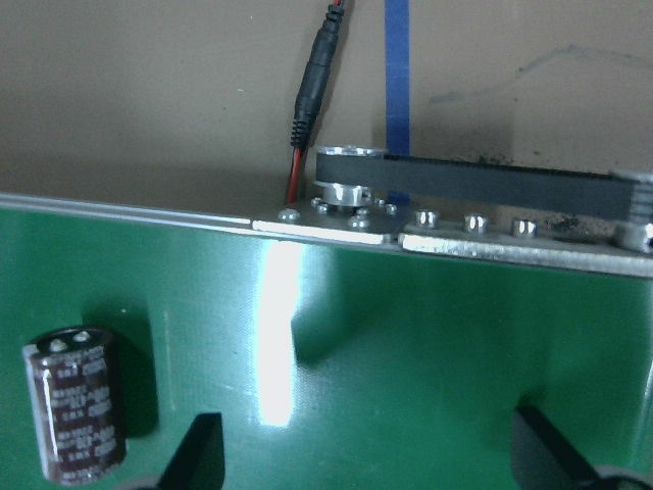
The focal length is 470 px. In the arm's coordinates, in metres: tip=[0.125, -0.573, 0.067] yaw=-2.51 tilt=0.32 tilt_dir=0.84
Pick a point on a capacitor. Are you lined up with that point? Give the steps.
Capacitor: pixel (71, 362)
Where the gripper would land: (367, 413)
Offset right in the image ≈ -0.101 m
Offset up in the image ≈ 0.017 m
Image right, in the arm's axes = (cos(yaw), sin(yaw)) = (cos(-2.51), sin(-2.51)) = (-0.807, -0.590)
Image up, in the arm's axes = (-sin(yaw), cos(yaw)) = (0.590, -0.807)
Move = offset right × image right + offset up × image up = -0.101 × (-0.807, -0.590) + 0.017 × (0.590, -0.807) = (0.092, 0.046) m
Goal = tip + move = (0.125, -0.573) + (0.092, 0.046) = (0.217, -0.527) m
Distance to move = √(0.092² + 0.046²) = 0.103 m
Lined up (within 0.02 m)? 0.103 ≥ 0.02, so no
